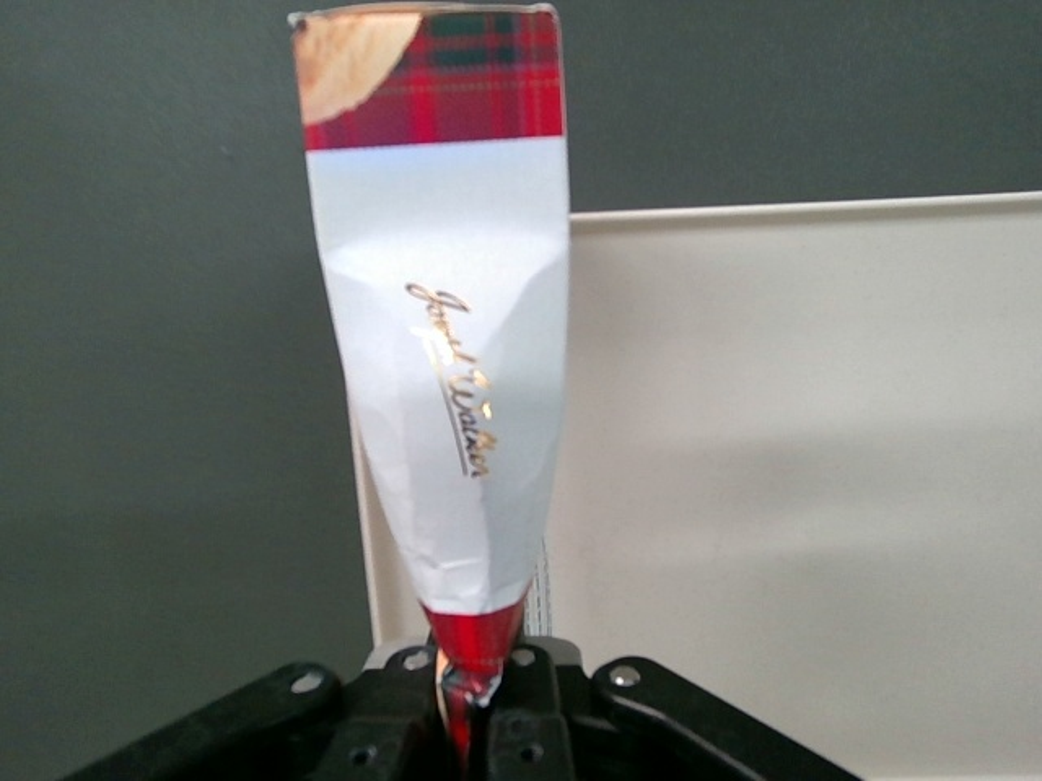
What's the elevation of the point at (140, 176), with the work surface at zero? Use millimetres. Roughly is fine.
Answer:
The point at (140, 176) is 0mm above the work surface.
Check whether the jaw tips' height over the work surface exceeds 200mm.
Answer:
nope
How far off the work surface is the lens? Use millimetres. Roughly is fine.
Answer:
The camera is 262mm above the work surface.
